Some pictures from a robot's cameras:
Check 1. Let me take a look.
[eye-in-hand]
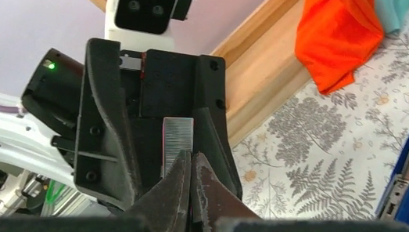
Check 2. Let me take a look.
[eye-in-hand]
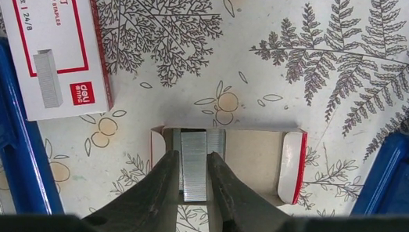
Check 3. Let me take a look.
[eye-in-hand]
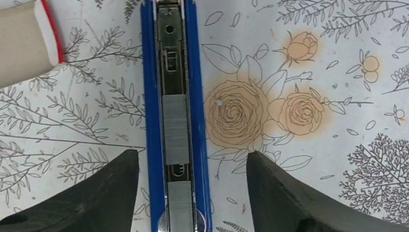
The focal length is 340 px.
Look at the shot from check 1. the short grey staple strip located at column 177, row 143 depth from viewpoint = 14.3 cm
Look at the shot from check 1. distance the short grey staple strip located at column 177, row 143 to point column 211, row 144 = 7.1 cm
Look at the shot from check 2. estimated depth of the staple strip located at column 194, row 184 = 16.7 cm
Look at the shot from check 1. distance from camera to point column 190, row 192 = 9.9 cm
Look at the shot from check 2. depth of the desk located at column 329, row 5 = 15.8 cm
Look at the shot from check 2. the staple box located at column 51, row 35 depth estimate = 14.4 cm
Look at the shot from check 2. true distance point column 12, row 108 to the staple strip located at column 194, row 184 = 9.2 cm
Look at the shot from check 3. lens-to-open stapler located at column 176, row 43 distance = 16.9 cm
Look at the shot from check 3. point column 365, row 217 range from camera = 7.9 cm
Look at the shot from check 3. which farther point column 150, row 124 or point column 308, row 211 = point column 150, row 124
